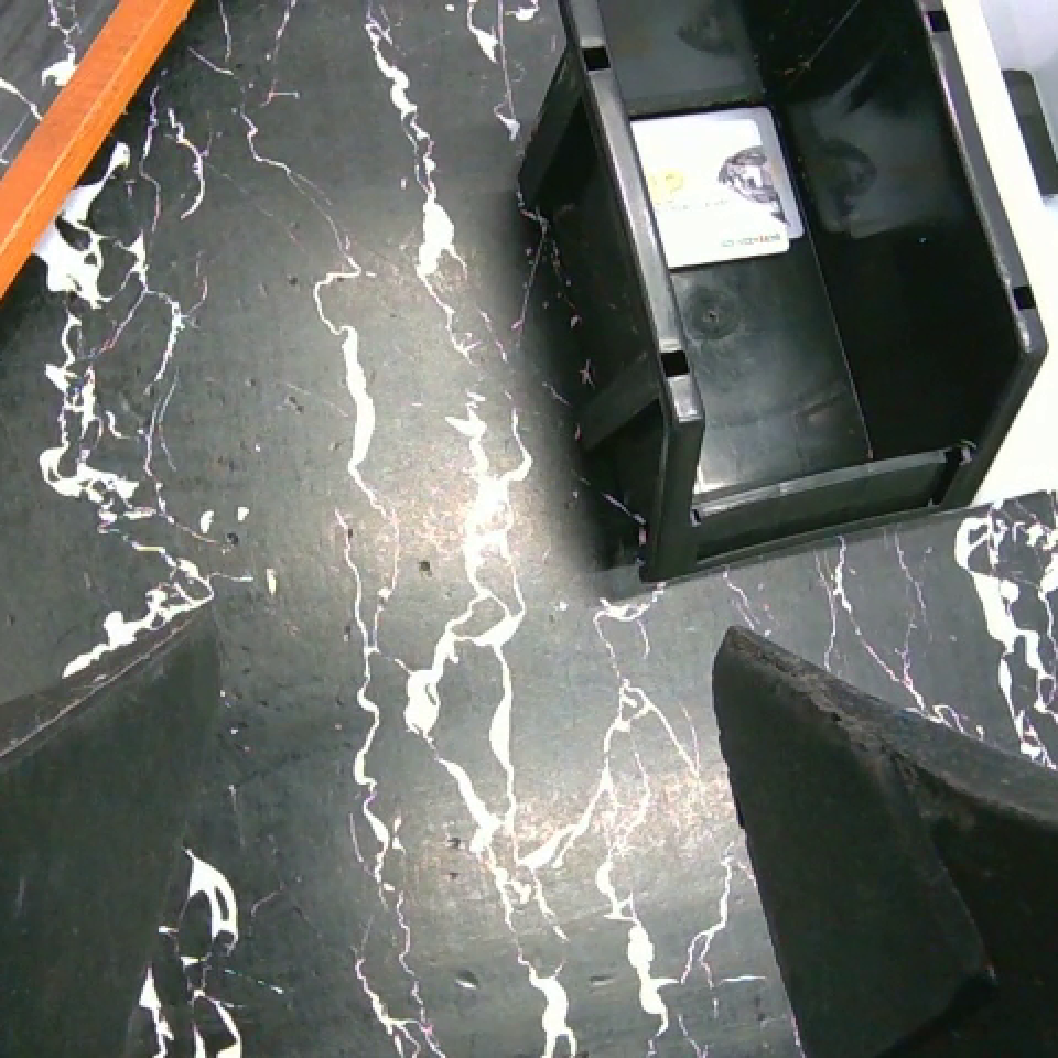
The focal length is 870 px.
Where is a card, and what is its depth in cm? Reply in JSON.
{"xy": [717, 175], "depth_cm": 32.2}
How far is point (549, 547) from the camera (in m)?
0.300
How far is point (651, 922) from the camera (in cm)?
28.9
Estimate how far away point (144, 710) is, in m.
0.117
